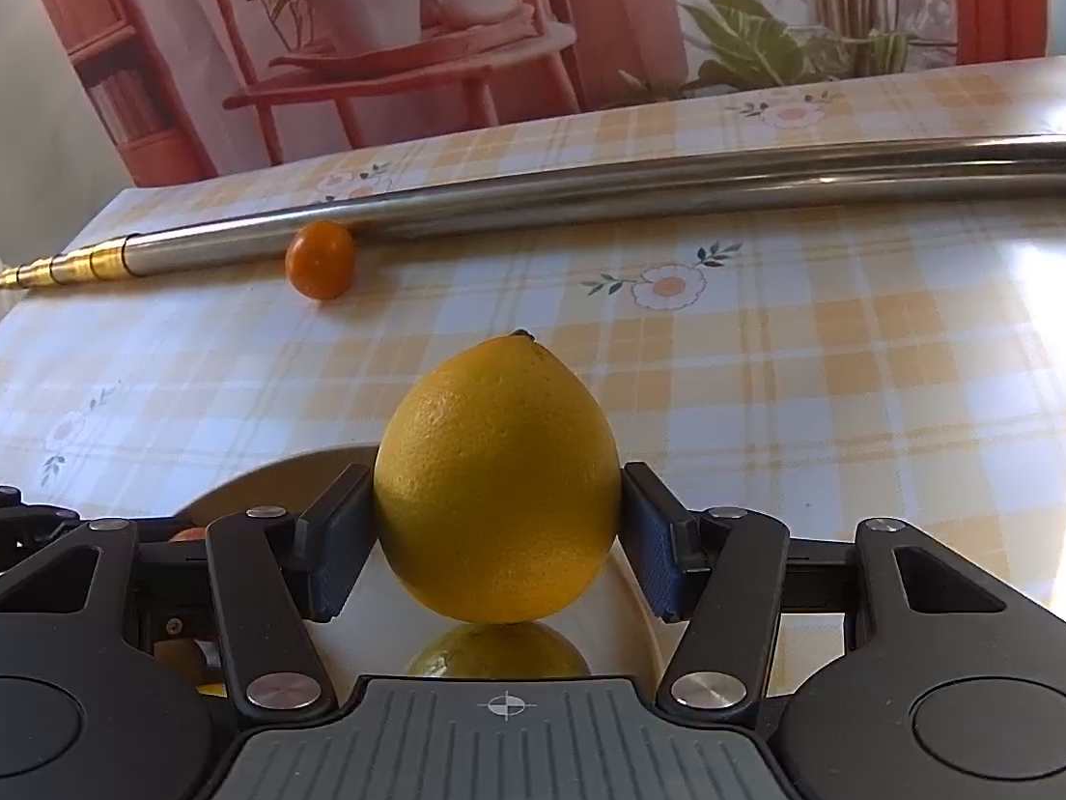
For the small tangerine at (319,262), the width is 36 mm.
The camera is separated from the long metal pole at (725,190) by 307 mm.
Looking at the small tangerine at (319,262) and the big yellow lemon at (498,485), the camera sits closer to the big yellow lemon.
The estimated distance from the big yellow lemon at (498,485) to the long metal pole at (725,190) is 229 mm.
